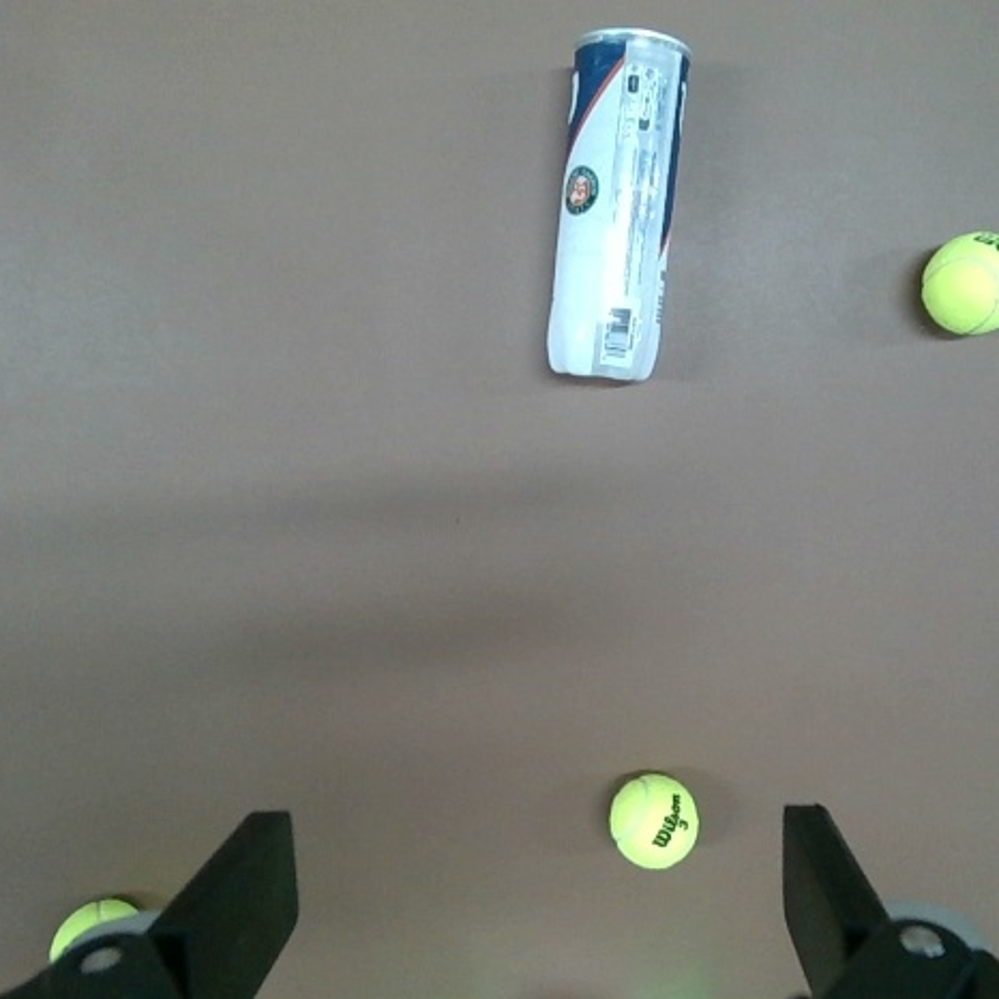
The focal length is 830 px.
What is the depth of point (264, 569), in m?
0.638
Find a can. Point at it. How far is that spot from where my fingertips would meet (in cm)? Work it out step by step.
Where the fingertips would meet: pixel (540, 819), depth ≈ 16.4 cm
Can: pixel (629, 76), depth ≈ 50.1 cm
Ahead = object depth - fingertip depth = 50.1 - 16.4 = 33.7 cm
Right of the fingertips ≈ 3.2 cm
Down from the fingertips ≈ -32.8 cm
Total distance = √(ahead² + right² + down²) = √(33.7² + 3.2² + (-32.8)²) = 47.1 cm
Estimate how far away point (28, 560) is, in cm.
64.1
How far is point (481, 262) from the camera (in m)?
0.594
